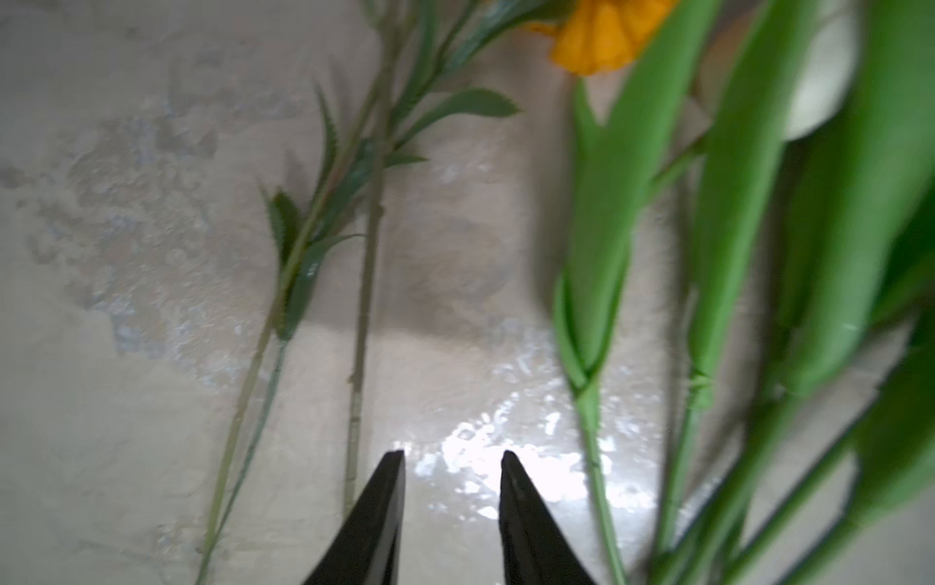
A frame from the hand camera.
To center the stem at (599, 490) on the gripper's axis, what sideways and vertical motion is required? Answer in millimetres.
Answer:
61mm to the right / 40mm down
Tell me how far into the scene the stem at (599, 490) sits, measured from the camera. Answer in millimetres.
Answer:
~130mm
